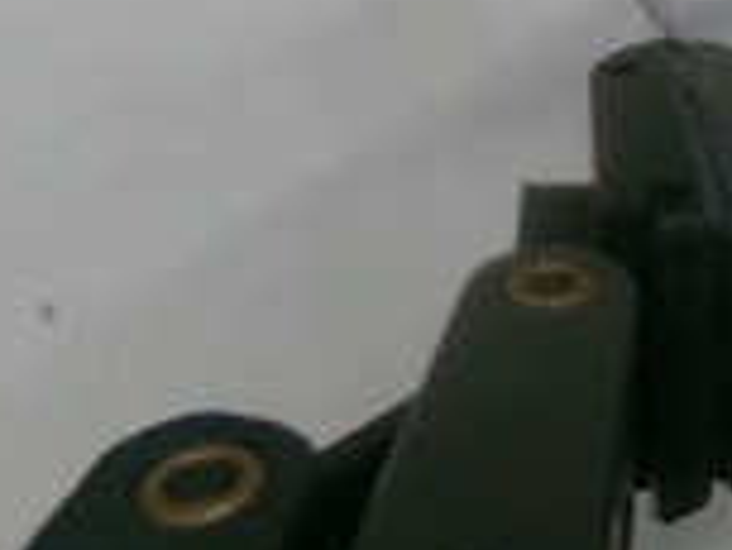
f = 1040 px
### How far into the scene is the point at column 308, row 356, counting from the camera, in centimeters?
13.8 centimeters.

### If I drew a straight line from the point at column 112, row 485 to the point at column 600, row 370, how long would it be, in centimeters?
3.2 centimeters.

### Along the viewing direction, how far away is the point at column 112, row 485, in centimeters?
7.0 centimeters.

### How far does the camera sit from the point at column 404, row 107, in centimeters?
15.1 centimeters.

